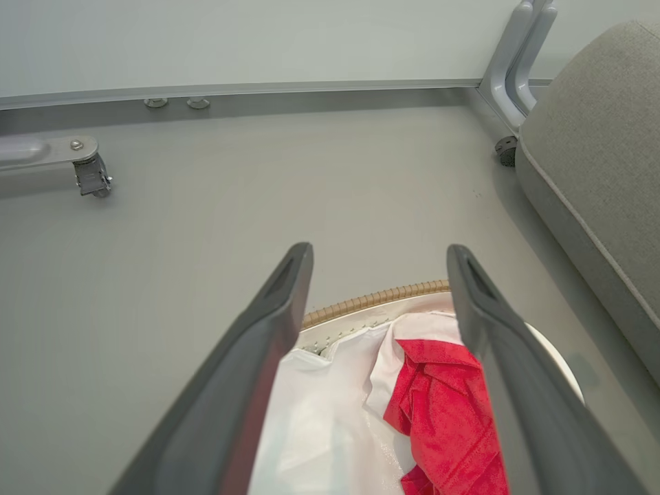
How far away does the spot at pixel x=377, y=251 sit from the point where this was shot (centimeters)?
Approx. 51.5 centimeters.
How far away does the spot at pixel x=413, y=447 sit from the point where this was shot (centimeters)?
Approx. 28.5 centimeters.
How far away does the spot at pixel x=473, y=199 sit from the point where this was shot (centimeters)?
Approx. 59.1 centimeters.
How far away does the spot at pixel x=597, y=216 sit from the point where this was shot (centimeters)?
Approx. 40.4 centimeters.
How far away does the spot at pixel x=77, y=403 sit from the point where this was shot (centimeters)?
Approx. 38.5 centimeters.
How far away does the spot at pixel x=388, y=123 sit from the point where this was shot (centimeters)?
Approx. 68.1 centimeters.
